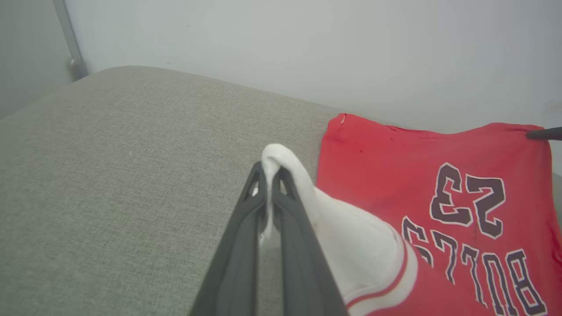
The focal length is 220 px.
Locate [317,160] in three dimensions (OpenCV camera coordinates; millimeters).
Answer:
(50, 15, 293)

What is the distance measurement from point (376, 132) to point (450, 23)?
396 millimetres

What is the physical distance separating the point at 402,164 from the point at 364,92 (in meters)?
0.372

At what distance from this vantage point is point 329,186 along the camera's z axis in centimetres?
25.1

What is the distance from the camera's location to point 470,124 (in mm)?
636

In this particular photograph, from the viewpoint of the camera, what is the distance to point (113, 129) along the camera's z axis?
0.265m

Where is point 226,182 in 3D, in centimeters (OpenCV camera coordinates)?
(-5.8, 3.6, 23.4)

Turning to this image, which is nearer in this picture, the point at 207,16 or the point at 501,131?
the point at 501,131

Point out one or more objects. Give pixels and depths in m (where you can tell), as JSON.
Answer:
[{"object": "white sleeve", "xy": [300, 178]}, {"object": "pale wall", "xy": [307, 43], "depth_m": 0.552}]

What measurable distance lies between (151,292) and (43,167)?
0.177 meters

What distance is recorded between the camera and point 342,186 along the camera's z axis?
257 mm

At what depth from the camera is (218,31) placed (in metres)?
0.560

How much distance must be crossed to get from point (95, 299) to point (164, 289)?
0.149 ft

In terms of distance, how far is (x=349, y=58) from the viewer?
1.845 ft

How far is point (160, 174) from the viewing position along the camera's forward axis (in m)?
0.225

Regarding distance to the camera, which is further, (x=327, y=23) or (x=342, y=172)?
(x=327, y=23)

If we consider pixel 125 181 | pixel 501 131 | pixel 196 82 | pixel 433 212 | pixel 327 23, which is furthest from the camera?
pixel 327 23

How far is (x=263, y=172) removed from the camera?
89 mm
